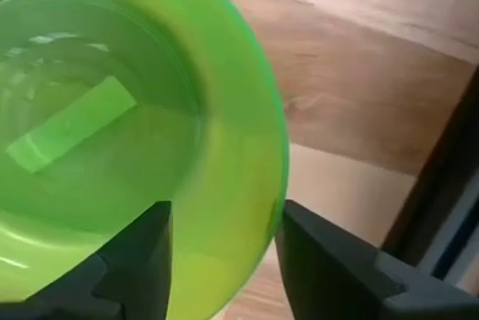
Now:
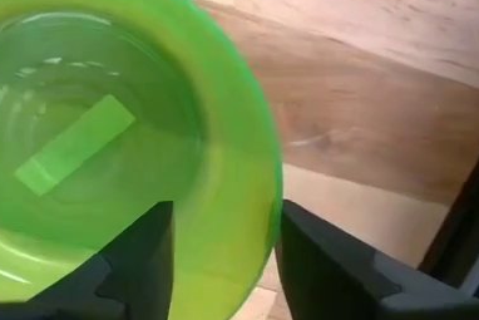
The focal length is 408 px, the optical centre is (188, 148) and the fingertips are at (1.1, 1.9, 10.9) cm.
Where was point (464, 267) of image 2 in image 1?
[425, 242]
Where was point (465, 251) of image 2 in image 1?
[429, 222]
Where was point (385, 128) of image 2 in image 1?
[353, 94]
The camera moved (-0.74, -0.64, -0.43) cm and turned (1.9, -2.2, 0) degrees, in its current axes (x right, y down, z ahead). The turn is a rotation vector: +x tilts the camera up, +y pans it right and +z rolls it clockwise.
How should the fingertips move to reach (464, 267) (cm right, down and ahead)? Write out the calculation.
In image 1: (425, 242)
Lens distortion: small, but there's too little parallax to triangulate reliably
Depth by eye ~ 14.1 cm
Right of the camera ~ 9.7 cm
Down from the camera ~ 4.2 cm
From the fingertips = (right, down, depth) - fingertips = (9.7, 4.2, 14.1) - (1.1, 1.9, 10.9) = (8.6, 2.3, 3.2) cm
Would the fingertips close on that exact spot? no
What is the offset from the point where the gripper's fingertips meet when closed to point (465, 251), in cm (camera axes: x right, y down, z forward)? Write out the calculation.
In image 1: (429, 222)
Lens distortion: small
Without the rotation = (429, 222) rotated by (-1.9, 2.2, 0) degrees = (452, 238)
Shift in x = 452 - 465 = -13 px
Pixels from centre = 452 - 188 = 264 px
Depth = (focal length * move right - pixels from centre * move ahead) / shift = (408 * (-0.74) - 264 * (-0.43)) / (-13) = (-301.92 - (-113.52)) / (-13) = -188.4 / (-13) = 14.5 cm
Right of the camera ~ 10.0 cm
Down from the camera ~ 3.7 cm
From the fingertips = (right, down, depth) - fingertips = (10.0, 3.7, 14.5) - (1.1, 1.9, 10.9) = (8.9, 1.8, 3.6) cm
Would the fingertips close on that exact spot? no
